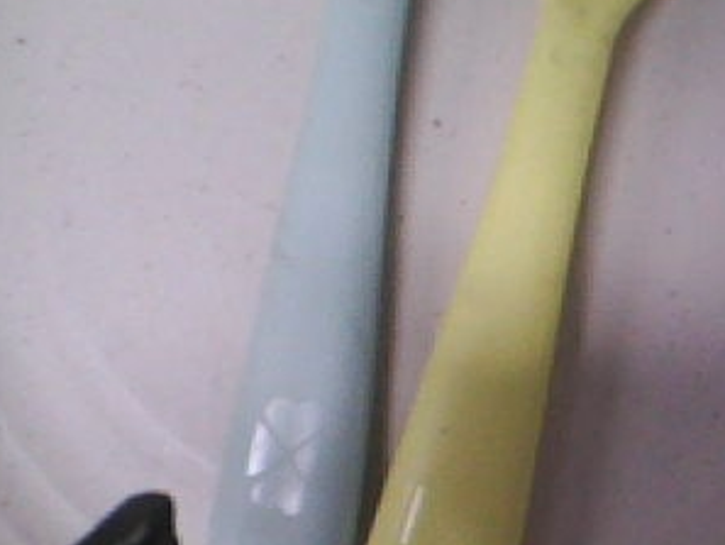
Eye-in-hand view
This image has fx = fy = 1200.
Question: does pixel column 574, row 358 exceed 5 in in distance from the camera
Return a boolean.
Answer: True

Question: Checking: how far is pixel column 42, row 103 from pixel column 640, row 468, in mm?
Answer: Around 109 mm

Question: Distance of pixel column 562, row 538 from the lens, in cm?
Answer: Around 17.8 cm

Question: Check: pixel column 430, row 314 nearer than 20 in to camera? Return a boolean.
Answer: True

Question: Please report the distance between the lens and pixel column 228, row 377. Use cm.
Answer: Around 18.7 cm

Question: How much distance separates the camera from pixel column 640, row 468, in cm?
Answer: Around 17.7 cm

